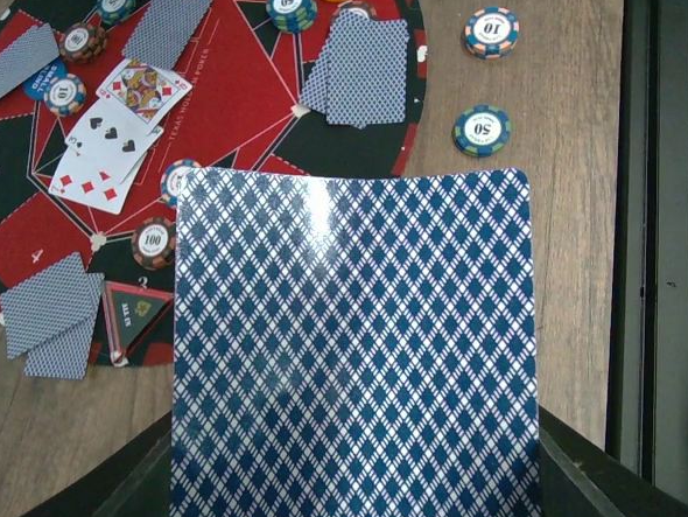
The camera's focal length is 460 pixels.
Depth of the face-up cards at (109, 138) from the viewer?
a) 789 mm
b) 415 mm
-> b) 415 mm
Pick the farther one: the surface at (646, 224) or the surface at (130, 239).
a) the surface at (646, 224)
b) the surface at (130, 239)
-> b) the surface at (130, 239)
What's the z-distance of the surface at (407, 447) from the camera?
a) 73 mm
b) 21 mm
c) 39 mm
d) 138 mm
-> a) 73 mm
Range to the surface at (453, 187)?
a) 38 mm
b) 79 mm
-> b) 79 mm
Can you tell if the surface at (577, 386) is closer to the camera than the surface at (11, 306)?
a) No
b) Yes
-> b) Yes
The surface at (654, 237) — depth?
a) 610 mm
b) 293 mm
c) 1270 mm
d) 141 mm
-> b) 293 mm
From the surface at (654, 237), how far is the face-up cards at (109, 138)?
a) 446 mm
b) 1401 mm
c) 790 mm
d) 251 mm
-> a) 446 mm
